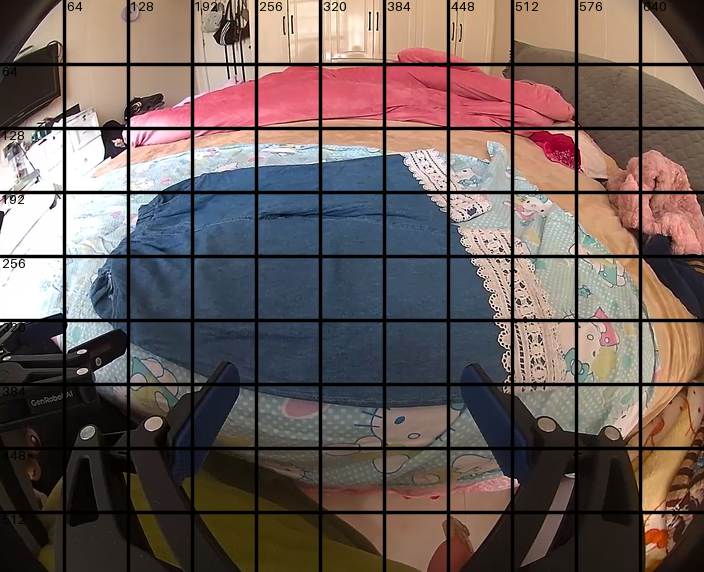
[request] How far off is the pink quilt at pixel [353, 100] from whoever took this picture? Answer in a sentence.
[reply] From where the picture was taken, the pink quilt at pixel [353, 100] is about 71.5 centimeters away.
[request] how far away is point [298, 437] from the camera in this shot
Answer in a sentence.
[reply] From the viewpoint of this photo, point [298, 437] is 18.3 centimeters away.
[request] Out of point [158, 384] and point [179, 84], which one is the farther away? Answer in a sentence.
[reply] Between point [158, 384] and point [179, 84], the one lying at greater depth is point [179, 84].
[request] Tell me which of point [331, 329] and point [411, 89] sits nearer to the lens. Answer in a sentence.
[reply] Of point [331, 329] and point [411, 89], the camera is closer to point [331, 329].
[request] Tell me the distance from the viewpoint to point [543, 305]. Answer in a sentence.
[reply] The camera sees point [543, 305] at a depth of 21.2 centimeters.
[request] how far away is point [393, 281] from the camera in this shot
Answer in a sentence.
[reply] Point [393, 281] appears at a camera distance of 23.6 centimeters.
